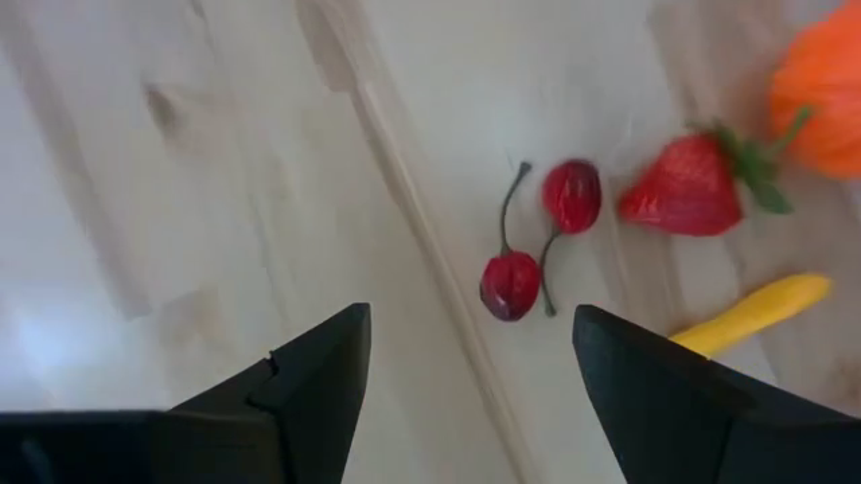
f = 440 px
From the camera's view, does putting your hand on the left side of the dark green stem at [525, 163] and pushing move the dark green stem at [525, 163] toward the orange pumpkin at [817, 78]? yes
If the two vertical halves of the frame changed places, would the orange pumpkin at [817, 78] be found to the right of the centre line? no
